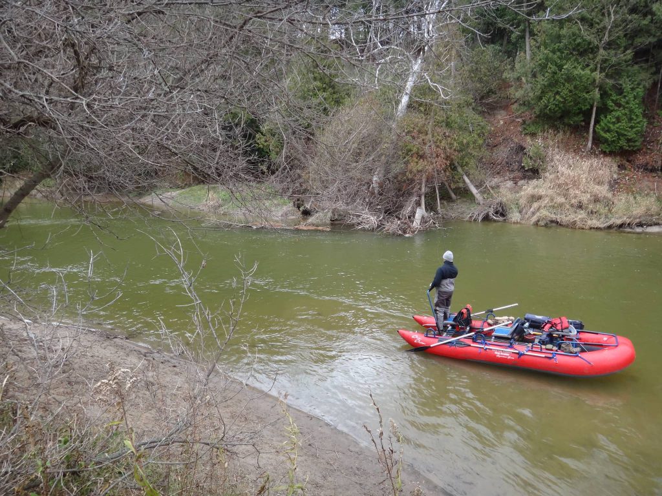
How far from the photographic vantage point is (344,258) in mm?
13852

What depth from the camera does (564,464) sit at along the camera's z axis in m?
4.87

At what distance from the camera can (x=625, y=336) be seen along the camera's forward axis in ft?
26.2

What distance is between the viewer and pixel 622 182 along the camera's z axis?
20016mm

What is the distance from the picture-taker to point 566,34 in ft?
65.9

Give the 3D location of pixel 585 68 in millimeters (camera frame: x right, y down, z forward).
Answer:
(11466, -8115, 20578)

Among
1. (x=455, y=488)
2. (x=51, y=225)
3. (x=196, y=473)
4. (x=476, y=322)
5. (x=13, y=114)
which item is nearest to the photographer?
(x=196, y=473)

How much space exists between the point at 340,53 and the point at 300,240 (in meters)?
13.1

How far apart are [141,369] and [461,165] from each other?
18772 mm

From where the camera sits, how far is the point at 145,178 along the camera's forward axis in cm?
390

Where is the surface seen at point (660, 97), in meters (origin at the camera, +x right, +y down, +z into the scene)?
(15.94, -7.27, 22.09)

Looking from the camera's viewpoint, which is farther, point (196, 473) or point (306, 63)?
point (306, 63)

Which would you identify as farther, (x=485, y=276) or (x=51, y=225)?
(x=51, y=225)

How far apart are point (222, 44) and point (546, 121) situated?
78.2ft

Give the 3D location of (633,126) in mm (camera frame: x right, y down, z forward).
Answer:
(13550, -5435, 20469)

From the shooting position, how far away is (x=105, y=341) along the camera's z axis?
23.7 feet

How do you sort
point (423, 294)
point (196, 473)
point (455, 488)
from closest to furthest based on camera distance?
1. point (196, 473)
2. point (455, 488)
3. point (423, 294)

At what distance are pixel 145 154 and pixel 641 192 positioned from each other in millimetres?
21349

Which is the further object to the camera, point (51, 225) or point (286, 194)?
point (51, 225)

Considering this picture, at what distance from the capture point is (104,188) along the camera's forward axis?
3.64m

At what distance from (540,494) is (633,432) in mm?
1838

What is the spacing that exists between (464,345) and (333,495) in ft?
12.5

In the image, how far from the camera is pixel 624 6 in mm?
19500
